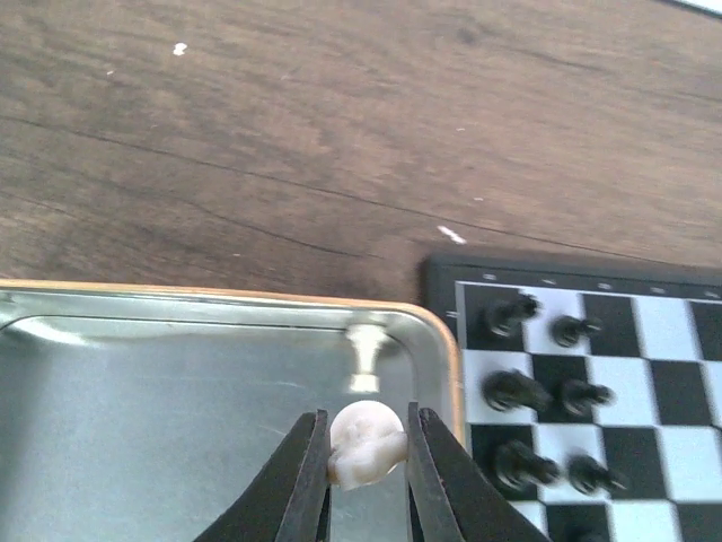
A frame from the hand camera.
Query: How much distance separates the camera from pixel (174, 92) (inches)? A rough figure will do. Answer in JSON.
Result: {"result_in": 9}
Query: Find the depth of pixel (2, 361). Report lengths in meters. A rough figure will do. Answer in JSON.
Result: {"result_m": 0.18}
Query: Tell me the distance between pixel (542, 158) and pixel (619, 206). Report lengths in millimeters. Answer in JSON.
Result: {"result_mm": 55}
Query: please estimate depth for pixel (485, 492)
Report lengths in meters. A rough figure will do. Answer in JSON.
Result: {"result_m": 0.06}
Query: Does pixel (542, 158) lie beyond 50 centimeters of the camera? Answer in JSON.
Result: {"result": false}
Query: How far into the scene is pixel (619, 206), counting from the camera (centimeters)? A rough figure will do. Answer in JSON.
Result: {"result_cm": 26}
